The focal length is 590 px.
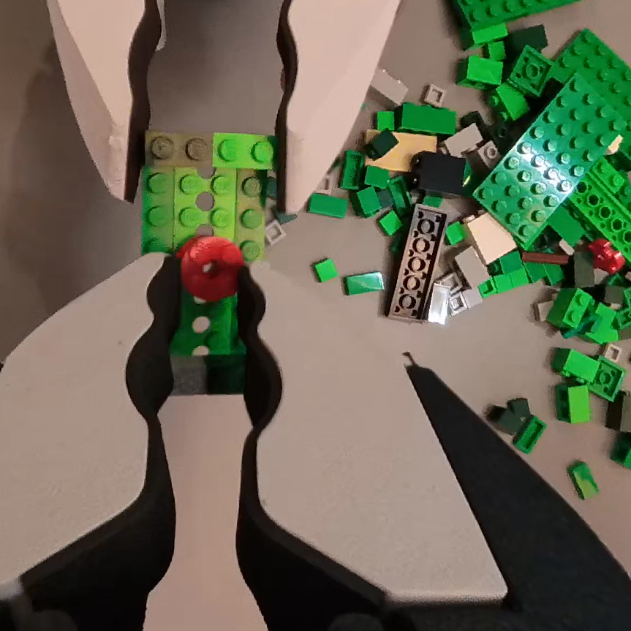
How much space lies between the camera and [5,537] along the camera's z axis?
0.062 meters

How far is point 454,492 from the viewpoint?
79 millimetres

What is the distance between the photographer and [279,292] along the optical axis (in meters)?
0.112

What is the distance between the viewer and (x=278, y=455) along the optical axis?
0.260 ft

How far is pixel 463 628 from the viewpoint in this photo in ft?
0.210

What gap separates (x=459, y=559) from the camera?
71 mm

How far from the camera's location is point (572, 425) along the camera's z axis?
294 millimetres

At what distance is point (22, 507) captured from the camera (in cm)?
6.6
